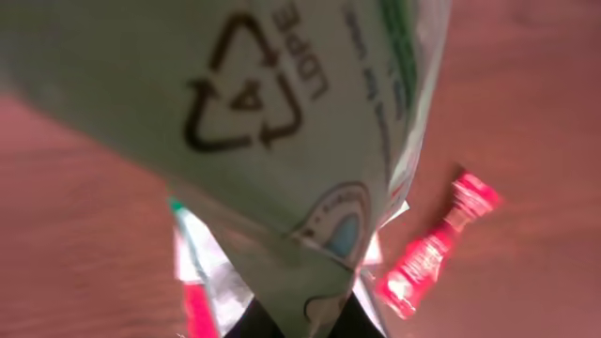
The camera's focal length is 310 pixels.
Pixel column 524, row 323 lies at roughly 30.4 centimetres from the camera.
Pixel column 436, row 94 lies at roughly 37.6 centimetres from the camera.
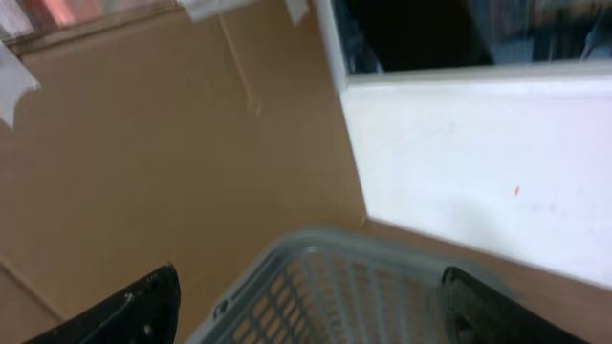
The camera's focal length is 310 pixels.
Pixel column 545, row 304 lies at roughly 53.8 centimetres from the camera.
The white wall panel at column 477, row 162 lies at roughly 55.8 centimetres from the camera.
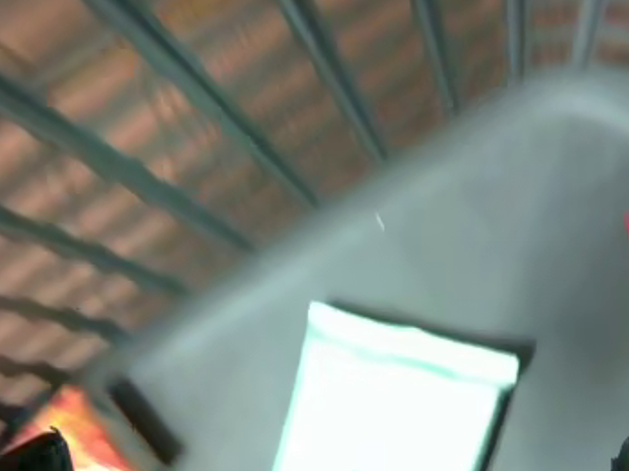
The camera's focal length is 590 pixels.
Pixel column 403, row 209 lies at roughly 28.2 centimetres from the camera.
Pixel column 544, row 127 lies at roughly 27.0 centimetres from the camera.
